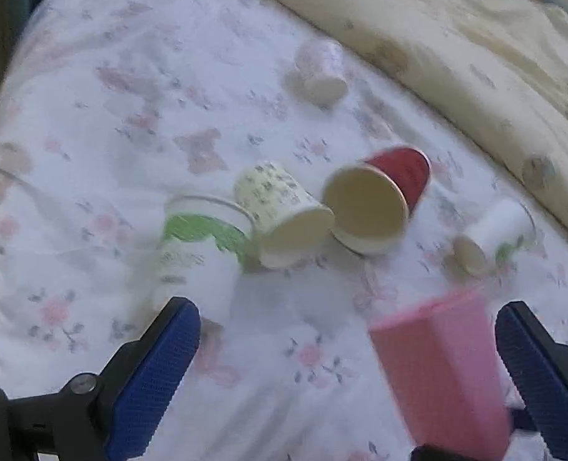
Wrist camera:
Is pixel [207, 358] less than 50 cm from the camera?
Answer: yes
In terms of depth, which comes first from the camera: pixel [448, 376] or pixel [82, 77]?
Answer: pixel [448, 376]
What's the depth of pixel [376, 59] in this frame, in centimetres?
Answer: 55.3 cm
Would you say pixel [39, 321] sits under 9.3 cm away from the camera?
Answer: no
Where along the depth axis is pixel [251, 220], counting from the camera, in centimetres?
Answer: 28.2 cm
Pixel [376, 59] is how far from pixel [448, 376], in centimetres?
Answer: 53.0 cm
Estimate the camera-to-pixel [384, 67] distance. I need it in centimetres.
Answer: 55.3 cm
